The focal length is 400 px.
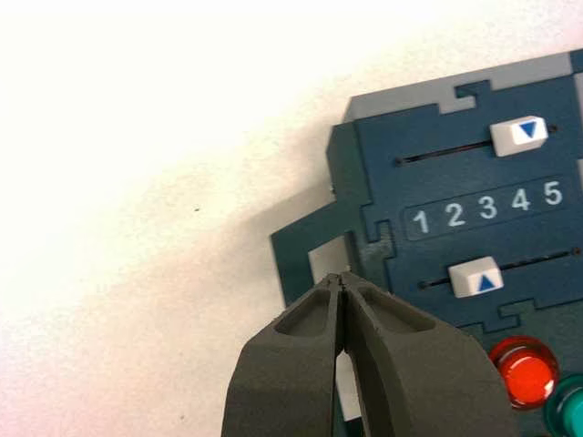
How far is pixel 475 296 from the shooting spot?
173 mm

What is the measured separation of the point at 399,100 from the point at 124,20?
0.599 feet

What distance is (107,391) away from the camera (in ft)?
0.849

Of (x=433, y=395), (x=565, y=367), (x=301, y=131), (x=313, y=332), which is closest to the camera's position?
(x=433, y=395)

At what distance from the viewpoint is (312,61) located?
0.797 ft

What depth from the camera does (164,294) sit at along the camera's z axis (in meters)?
0.254

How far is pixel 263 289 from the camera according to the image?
0.819ft

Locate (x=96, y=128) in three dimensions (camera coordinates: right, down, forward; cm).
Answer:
(-12.1, -5.6, 25.2)

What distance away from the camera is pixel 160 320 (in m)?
0.255

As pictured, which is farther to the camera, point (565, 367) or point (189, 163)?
point (189, 163)

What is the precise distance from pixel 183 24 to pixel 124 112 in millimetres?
66

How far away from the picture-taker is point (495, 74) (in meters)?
0.173

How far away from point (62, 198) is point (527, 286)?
0.267 m

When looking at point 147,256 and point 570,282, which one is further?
point 147,256

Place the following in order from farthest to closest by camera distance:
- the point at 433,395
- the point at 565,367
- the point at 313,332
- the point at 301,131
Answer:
the point at 301,131
the point at 565,367
the point at 313,332
the point at 433,395

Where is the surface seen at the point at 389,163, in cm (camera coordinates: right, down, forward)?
(4.4, -2.5, 17.5)

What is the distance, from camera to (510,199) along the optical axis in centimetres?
17.2

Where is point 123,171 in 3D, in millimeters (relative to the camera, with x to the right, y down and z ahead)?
(-104, -29, 252)

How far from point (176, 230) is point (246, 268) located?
1.96 inches

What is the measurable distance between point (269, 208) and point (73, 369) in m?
0.163

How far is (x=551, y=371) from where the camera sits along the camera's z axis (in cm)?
16.3

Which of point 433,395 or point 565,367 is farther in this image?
point 565,367

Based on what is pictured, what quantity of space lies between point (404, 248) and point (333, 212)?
0.036m
